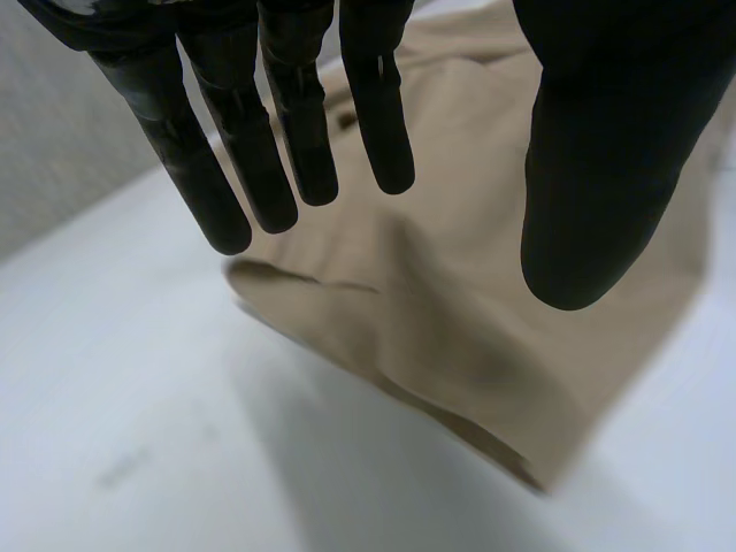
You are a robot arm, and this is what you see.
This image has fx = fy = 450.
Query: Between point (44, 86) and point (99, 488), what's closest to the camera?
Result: Point (99, 488)
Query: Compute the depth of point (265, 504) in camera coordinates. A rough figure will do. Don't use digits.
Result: Nineteen centimetres
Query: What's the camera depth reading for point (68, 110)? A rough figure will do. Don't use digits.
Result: Sixty-two centimetres
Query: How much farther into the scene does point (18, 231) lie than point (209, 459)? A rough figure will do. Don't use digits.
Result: Forty-three centimetres
